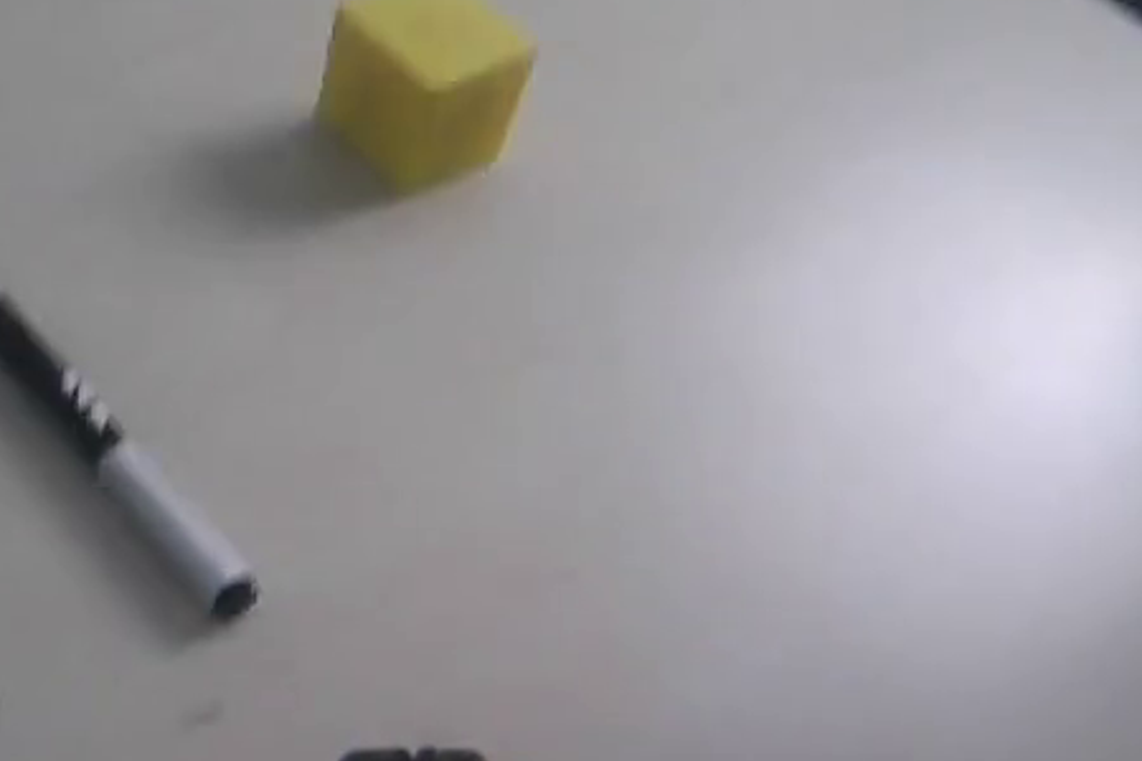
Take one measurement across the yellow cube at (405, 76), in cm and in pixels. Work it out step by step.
Physical size ≈ 8.0 cm
Edge pixels: (330, 49), (514, 115)
Apparent size = sqrt((514 - 330)^2 + (115 - 49)^2) = 195 px
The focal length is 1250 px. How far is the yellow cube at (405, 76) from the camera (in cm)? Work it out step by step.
Distance from the camera = focal length * physical size / apparent size = 1250 * 8.0 / 195 = 51.3 cm
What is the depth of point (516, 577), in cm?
42.3
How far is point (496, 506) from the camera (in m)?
0.44
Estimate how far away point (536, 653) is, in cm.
40.8
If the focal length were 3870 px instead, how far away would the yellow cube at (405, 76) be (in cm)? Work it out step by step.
Distance from the camera = focal length * physical size / apparent size = 3870 * 8.0 / 195 = 158.8 cm
